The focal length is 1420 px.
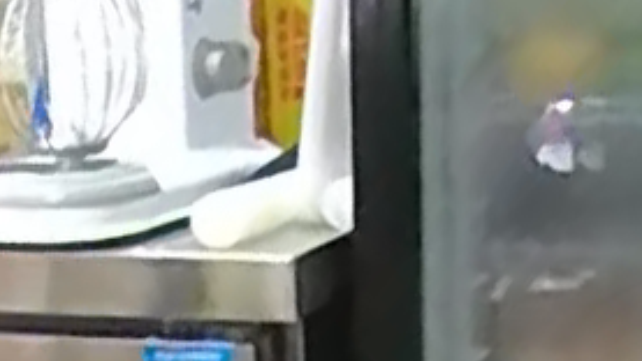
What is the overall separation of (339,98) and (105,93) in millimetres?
226

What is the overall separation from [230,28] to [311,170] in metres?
0.307

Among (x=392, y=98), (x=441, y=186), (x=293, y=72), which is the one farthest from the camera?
(x=293, y=72)

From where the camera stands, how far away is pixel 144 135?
4.545 feet

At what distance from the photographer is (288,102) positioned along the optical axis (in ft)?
5.625

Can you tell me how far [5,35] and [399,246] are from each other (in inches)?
14.81

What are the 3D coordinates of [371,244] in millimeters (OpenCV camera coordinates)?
(40, 50, 1114)

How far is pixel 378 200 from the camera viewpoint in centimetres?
114.0

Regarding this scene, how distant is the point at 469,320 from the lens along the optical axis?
132.3 centimetres

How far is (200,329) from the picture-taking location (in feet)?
3.585

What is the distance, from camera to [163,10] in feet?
4.630

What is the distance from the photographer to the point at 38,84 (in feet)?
4.372

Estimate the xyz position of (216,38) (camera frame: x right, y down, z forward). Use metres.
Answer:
(-0.104, -0.142, 1.426)

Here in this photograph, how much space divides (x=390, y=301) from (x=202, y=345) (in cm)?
15.3

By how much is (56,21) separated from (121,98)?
11.6cm

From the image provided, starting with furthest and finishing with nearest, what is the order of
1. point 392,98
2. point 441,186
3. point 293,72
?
point 293,72
point 441,186
point 392,98

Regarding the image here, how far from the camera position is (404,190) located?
3.741 ft

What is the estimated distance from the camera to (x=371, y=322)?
1.115 m

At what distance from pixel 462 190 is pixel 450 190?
11mm

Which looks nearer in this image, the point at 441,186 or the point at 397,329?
the point at 397,329

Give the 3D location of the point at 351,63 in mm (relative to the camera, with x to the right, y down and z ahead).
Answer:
(23, -92, 1133)

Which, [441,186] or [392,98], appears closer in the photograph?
[392,98]
